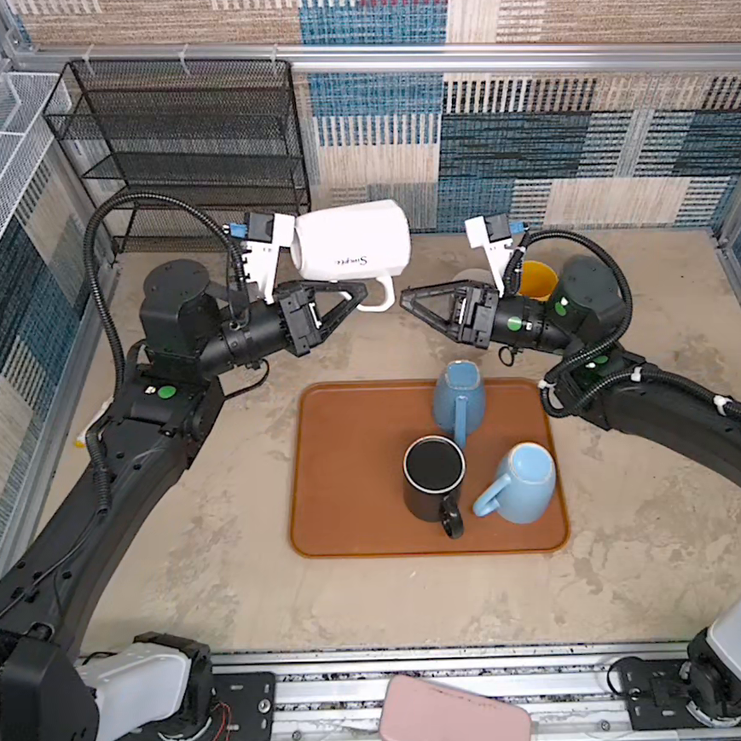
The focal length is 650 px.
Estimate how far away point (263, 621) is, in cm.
81.5
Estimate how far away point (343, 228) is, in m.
0.674
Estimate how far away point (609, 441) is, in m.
0.963
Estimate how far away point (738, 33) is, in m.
0.969
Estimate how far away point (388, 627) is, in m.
0.805
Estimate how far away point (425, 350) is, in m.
1.074
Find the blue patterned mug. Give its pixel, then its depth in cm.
(460, 402), 91.1 cm
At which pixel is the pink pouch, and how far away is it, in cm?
(430, 720), 72.3 cm
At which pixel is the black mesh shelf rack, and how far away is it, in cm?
(116, 122), 106.7 cm
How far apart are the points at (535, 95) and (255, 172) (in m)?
0.500
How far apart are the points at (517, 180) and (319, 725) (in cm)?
89.4
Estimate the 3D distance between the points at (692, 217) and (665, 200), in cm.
7.7
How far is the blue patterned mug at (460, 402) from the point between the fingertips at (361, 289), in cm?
29.2
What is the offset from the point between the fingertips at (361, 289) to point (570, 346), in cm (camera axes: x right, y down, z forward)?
21.6, 6.0, -3.3
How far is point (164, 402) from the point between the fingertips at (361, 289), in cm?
23.6
